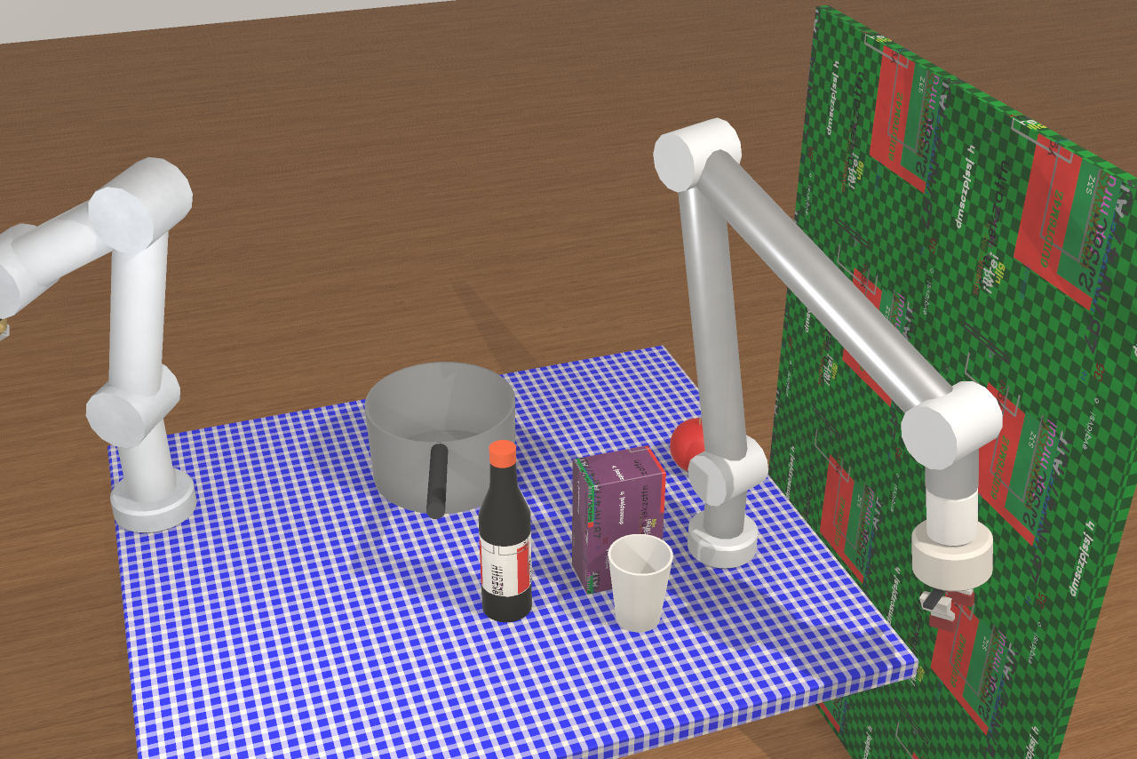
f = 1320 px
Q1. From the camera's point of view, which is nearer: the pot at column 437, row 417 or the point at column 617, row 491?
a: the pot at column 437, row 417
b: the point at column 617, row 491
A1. b

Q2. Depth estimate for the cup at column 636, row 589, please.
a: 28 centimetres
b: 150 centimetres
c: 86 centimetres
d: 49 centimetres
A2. b

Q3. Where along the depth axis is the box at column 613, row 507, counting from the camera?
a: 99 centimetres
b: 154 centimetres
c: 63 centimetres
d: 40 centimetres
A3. b

